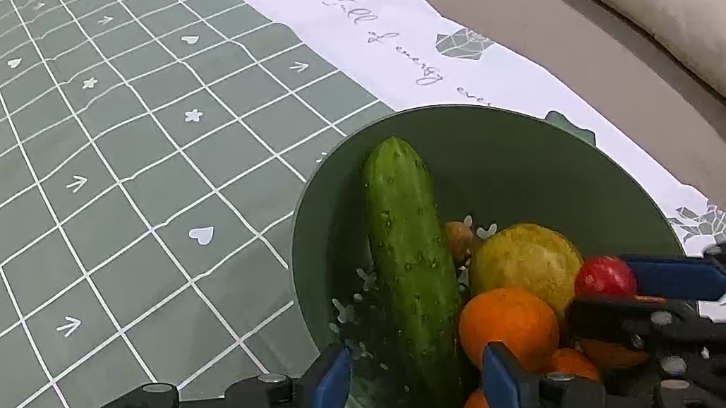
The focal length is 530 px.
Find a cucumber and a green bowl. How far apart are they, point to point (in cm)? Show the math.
Cucumber: pixel (413, 263), depth ≈ 23.8 cm
Green bowl: pixel (500, 168), depth ≈ 30.1 cm
Gap across the image ≈ 7.1 cm
Depth gap = 30.1 − 23.8 = 6.3 cm
Straight-line distance = √(gap across the image² + depth gap²) = √(7.1² + 6.3²) = 9.5 cm
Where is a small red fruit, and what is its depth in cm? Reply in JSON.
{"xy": [606, 276], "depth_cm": 19.7}
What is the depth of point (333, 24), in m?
0.447
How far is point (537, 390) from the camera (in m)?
0.105
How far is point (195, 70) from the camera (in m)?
0.378
